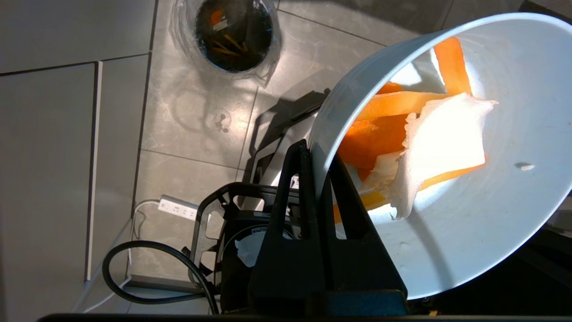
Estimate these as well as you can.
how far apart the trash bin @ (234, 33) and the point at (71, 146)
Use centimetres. 50.6 cm
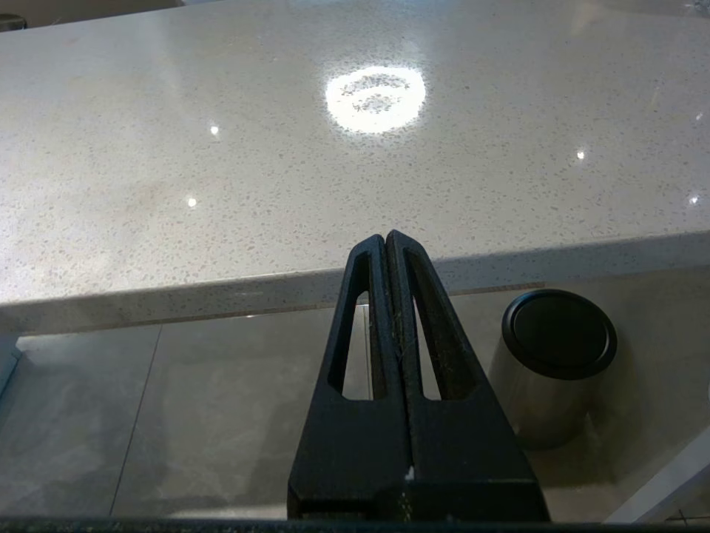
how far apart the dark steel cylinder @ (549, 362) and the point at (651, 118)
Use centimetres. 53.5 cm
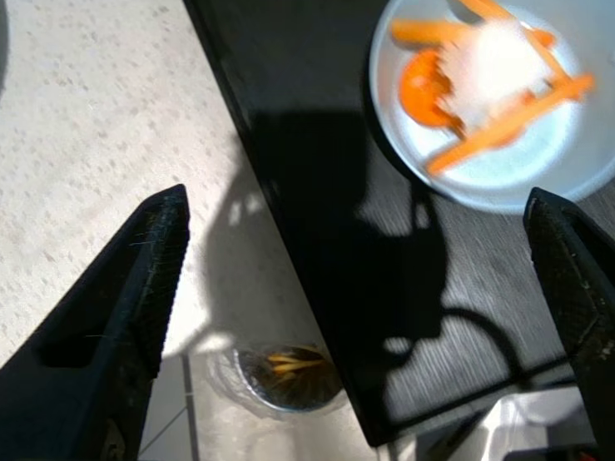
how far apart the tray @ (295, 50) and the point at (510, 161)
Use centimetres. 12.8 cm
